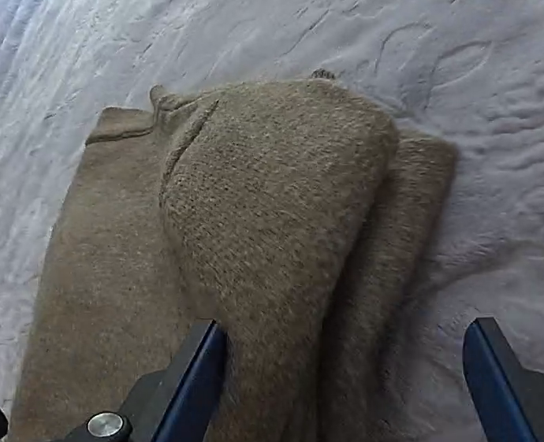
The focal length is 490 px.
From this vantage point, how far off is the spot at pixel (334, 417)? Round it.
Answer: 13 centimetres
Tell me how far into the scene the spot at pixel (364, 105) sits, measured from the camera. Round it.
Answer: 16 centimetres
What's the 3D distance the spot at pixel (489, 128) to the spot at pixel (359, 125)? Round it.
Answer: 5 centimetres
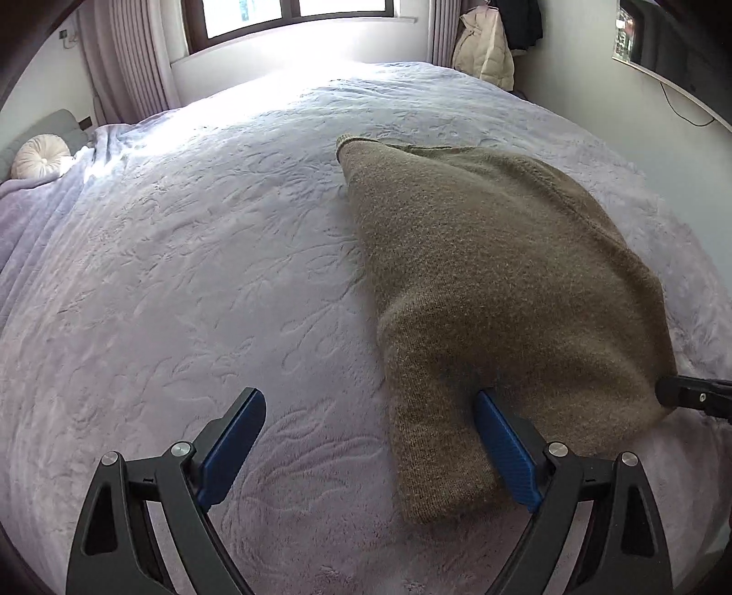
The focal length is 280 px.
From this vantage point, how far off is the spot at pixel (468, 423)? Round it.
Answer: 10 centimetres
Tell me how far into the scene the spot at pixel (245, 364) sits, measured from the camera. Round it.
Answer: 14 centimetres
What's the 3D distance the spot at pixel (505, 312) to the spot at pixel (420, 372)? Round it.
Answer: 4 centimetres
